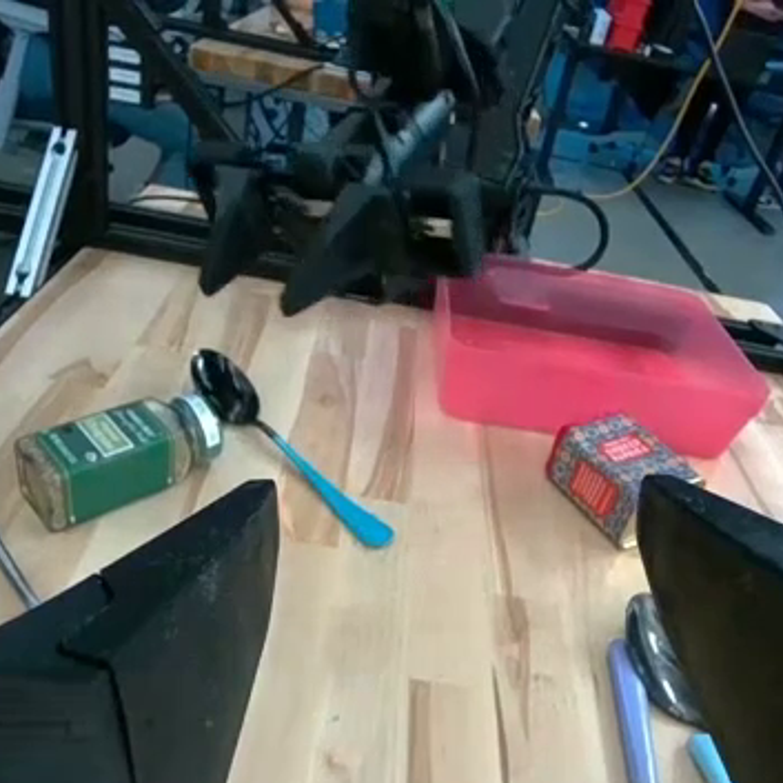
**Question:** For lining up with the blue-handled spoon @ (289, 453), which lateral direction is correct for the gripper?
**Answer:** Left

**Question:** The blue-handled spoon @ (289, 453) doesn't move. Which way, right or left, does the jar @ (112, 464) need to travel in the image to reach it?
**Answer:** Right

